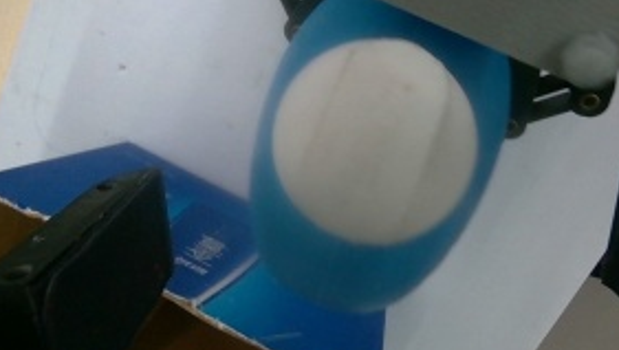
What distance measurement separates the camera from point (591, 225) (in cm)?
36.1

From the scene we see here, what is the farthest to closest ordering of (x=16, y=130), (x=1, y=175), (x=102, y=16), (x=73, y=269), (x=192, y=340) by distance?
1. (x=16, y=130)
2. (x=102, y=16)
3. (x=192, y=340)
4. (x=1, y=175)
5. (x=73, y=269)

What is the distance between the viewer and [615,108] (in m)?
0.339

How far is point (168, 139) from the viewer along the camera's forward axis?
1.333 ft

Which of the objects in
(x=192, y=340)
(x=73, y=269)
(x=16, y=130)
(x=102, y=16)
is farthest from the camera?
(x=16, y=130)

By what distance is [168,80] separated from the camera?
0.395 m

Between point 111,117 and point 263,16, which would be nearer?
point 263,16

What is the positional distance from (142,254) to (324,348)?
18.3cm

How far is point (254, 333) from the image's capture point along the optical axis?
249mm

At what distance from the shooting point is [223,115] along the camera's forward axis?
39.3 centimetres

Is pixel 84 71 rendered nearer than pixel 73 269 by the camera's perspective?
No

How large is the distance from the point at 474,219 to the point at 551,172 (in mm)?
68

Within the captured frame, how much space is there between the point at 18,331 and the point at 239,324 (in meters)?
0.186

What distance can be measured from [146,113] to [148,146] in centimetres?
2.8

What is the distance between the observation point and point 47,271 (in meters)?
0.075

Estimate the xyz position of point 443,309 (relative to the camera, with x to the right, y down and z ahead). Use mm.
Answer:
(112, 112, 398)

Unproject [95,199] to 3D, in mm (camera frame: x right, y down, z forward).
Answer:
(-42, 5, 98)

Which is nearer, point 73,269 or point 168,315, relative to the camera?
point 73,269

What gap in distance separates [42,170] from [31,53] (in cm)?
16.2

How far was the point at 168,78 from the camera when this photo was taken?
1.294 feet

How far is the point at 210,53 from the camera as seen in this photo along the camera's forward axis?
0.383 m

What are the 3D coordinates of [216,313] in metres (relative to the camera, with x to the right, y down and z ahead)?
(-0.047, 0.070, 0.249)

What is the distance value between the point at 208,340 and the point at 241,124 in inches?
6.64
